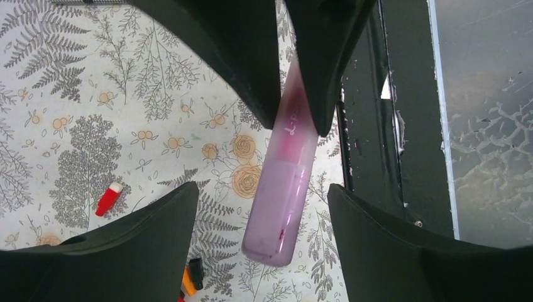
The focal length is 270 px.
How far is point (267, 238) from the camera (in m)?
0.113
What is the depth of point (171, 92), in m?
0.313
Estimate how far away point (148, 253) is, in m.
0.086
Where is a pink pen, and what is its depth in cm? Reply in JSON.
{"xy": [273, 226], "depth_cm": 11.4}
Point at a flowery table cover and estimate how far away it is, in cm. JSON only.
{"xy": [120, 112], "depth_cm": 31.0}
